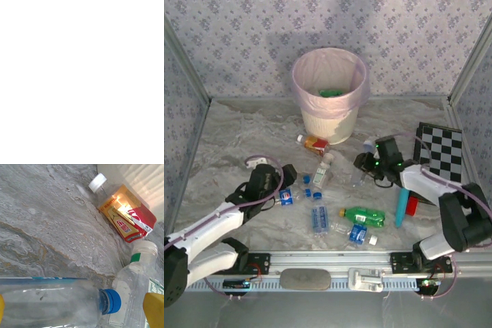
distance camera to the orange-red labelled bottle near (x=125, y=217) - 23 cm
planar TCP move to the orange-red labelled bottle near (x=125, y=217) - right 9 cm, up 2 cm
